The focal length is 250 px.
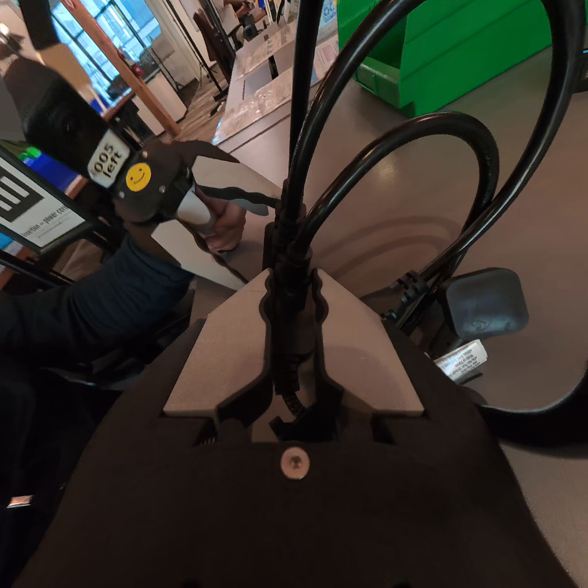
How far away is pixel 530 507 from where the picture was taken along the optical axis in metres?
0.11

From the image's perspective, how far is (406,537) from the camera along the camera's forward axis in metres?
0.04

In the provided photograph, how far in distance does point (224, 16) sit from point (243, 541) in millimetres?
4689

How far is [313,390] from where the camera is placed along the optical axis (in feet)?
0.58

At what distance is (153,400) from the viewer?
6.5 centimetres

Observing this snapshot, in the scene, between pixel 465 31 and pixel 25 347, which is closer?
pixel 465 31

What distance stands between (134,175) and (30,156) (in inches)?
66.96

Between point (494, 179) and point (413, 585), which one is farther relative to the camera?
point (494, 179)

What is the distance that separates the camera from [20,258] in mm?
1059

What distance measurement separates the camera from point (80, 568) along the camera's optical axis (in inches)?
1.48

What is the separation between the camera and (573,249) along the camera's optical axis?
0.15 m

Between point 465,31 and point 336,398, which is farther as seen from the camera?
point 465,31

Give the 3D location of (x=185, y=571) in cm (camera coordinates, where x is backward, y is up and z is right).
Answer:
(-3.7, -4.2, -1.6)

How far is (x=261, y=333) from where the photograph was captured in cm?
8.7

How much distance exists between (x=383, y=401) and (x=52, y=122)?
0.23 m

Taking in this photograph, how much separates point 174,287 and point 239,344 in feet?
1.06

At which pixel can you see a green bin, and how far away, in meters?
(445, 47), 0.230 meters

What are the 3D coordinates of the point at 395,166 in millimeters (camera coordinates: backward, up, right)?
(-262, 135, 108)
